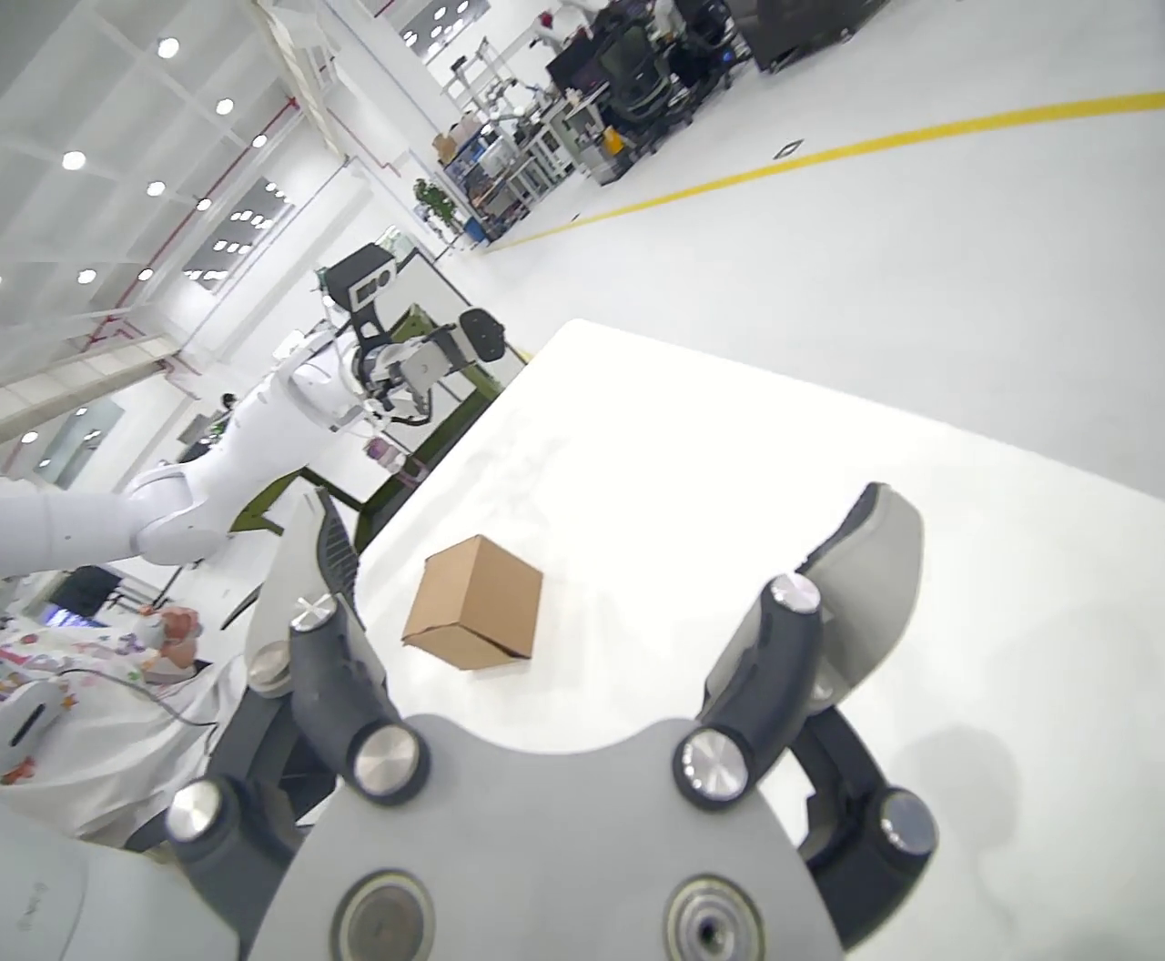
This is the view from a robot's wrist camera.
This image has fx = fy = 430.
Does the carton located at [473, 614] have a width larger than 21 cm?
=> No.
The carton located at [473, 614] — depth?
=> 33.8 cm.
